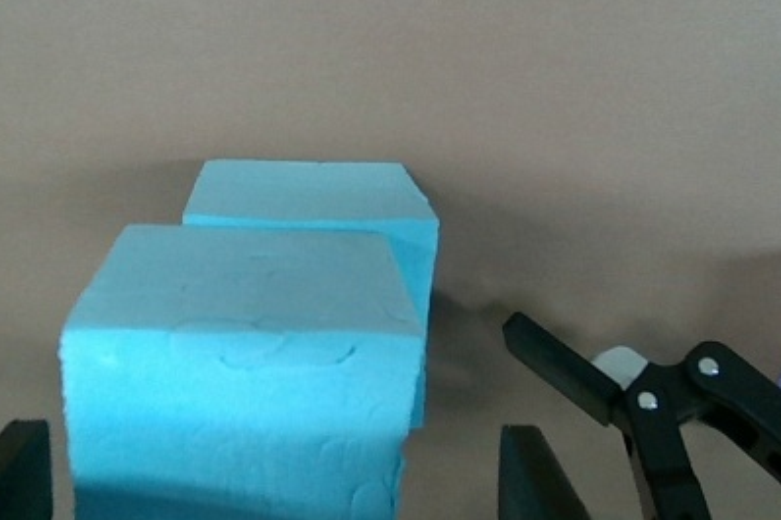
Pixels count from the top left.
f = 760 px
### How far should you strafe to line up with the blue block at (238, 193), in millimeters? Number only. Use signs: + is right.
-14

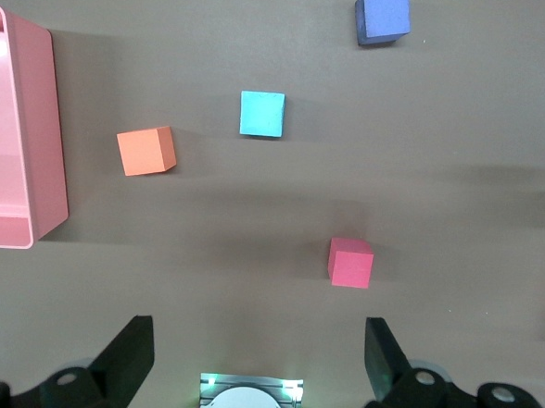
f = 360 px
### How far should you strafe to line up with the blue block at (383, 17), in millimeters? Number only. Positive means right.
+141

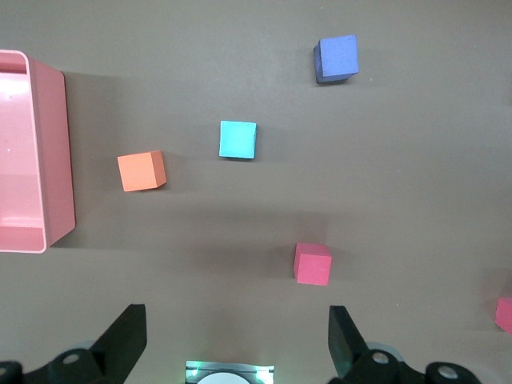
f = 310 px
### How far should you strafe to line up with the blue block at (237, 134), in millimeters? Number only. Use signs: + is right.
-26

